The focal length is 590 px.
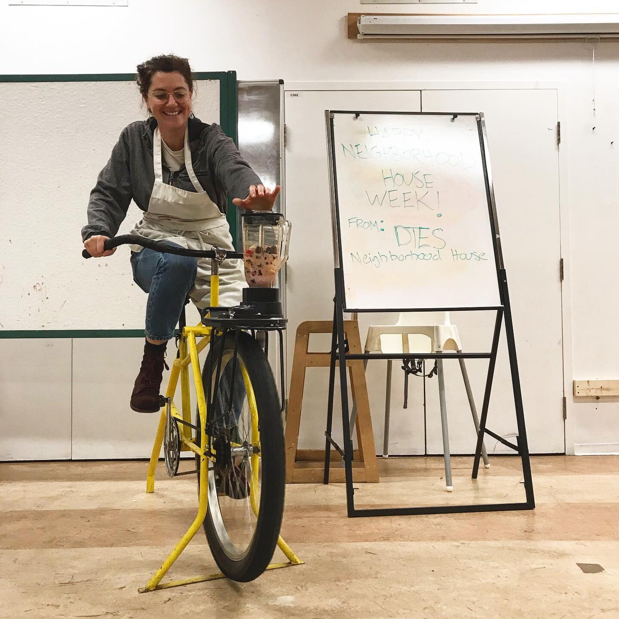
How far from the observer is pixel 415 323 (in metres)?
2.76

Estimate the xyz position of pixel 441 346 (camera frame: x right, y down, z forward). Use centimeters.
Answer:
(54, 15, 241)

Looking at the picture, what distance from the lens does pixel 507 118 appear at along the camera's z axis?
298 centimetres

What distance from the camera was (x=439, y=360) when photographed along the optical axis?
7.70 feet

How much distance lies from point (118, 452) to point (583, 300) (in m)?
2.46

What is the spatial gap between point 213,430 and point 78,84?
6.53ft

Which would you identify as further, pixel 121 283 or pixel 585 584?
pixel 121 283

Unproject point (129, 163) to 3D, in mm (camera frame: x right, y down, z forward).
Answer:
(-619, -502, 2027)

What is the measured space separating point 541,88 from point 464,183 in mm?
1015

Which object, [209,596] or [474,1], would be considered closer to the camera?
[209,596]

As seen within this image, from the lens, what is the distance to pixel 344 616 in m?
1.28

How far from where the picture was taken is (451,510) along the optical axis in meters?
2.03

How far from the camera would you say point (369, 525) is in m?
1.93

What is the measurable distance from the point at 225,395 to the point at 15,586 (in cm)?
70

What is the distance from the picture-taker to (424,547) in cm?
170

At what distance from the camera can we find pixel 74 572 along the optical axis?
155cm

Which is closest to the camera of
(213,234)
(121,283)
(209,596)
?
(209,596)

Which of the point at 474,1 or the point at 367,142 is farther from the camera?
the point at 474,1

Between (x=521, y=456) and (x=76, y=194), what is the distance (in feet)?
7.42

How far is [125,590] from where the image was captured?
4.69ft

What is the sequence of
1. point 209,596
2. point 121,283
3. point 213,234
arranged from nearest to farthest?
point 209,596, point 213,234, point 121,283

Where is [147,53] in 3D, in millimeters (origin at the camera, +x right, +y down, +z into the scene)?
(-818, -1288, 2969)

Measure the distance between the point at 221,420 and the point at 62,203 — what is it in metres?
1.77
